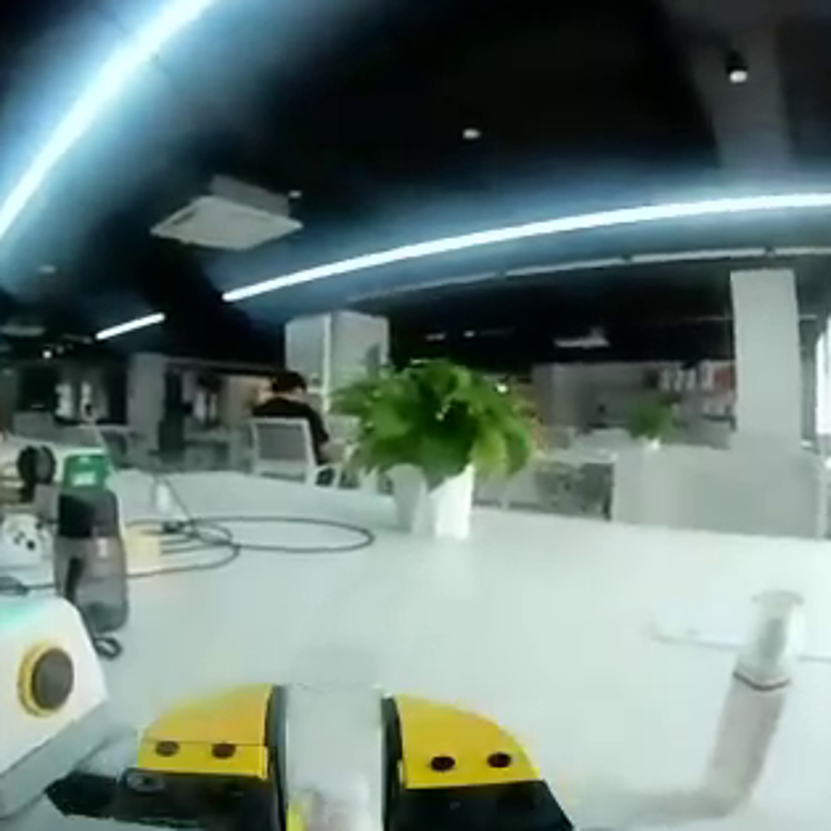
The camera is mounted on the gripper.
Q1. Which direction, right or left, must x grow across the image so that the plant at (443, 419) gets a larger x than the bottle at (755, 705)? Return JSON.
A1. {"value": "left"}

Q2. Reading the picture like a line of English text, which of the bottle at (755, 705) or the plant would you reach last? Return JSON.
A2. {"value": "the bottle"}

